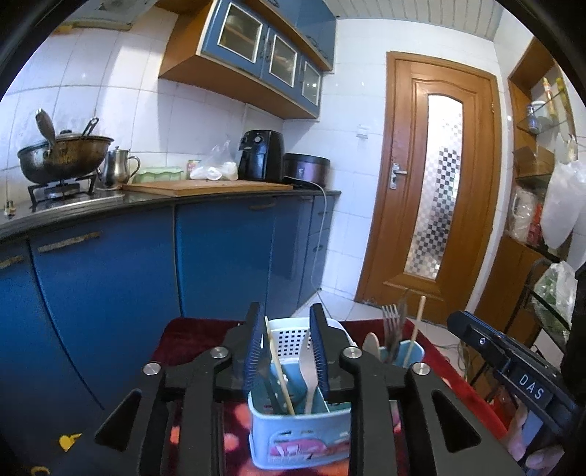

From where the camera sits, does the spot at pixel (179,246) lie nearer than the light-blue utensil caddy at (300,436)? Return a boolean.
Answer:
false
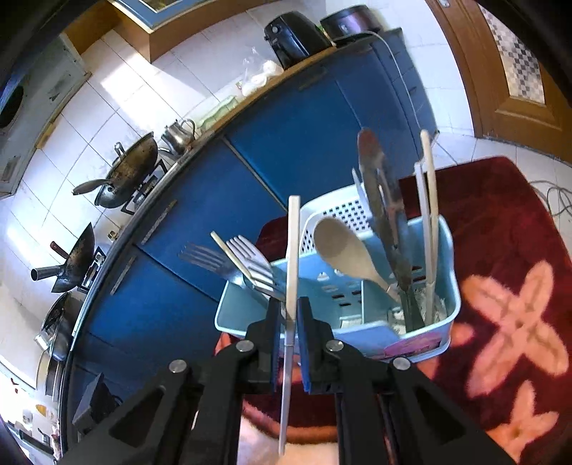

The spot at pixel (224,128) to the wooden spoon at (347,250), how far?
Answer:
52.9 cm
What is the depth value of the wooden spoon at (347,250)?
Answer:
14.2 cm
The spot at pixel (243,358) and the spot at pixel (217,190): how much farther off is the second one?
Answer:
50.4 cm
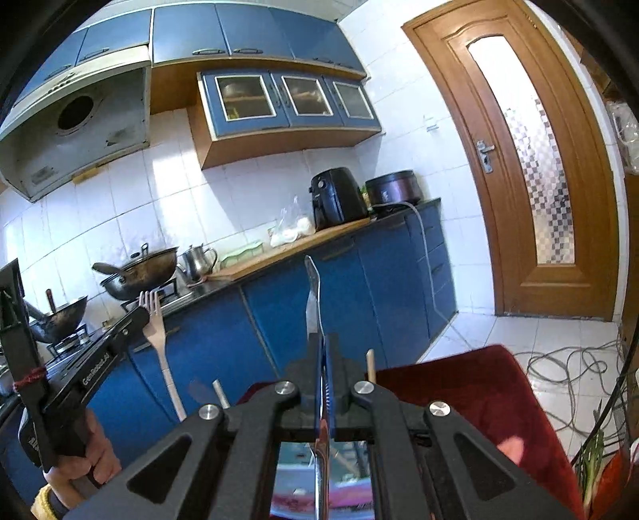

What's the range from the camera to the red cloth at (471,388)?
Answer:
30.6 cm
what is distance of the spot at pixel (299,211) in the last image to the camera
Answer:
111.8 cm
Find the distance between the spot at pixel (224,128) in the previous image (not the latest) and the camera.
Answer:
50.7 cm
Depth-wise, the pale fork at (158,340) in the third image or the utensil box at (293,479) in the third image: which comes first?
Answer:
the utensil box
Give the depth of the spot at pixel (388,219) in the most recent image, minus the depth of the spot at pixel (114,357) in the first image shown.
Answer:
61.6 cm
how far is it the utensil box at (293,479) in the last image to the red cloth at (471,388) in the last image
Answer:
30.3 cm
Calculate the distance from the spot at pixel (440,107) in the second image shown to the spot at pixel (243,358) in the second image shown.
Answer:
163.2 cm
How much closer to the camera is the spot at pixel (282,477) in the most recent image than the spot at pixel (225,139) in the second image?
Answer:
37.9 cm
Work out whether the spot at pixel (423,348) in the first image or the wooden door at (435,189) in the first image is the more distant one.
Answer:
the wooden door at (435,189) in the first image
